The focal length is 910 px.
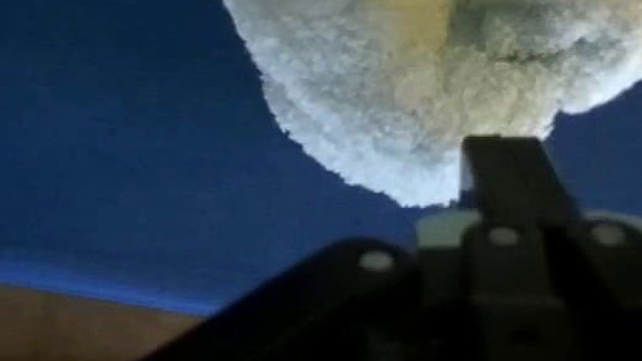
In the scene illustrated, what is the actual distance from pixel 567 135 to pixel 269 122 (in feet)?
0.358

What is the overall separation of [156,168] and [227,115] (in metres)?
0.036

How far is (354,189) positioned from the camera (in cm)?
34.8

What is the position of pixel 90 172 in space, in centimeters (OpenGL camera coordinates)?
(-8.7, 0.4, -34.9)

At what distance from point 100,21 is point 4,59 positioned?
0.127 feet

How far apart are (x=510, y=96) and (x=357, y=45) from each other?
0.111ft

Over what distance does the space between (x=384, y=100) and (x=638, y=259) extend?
0.259 ft

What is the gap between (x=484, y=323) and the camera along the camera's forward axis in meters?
0.103

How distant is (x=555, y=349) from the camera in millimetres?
98

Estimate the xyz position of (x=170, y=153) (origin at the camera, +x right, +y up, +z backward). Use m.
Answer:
(-0.056, 0.010, -0.344)

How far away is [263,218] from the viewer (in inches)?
14.01

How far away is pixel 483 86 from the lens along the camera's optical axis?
191 millimetres

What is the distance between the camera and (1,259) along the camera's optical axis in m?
0.364

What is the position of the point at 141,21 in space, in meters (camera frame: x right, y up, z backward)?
(-0.063, 0.056, -0.319)

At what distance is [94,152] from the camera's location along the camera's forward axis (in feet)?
1.131

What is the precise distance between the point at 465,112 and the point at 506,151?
0.033m

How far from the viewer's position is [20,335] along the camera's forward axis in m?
1.554

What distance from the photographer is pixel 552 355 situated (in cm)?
9.7
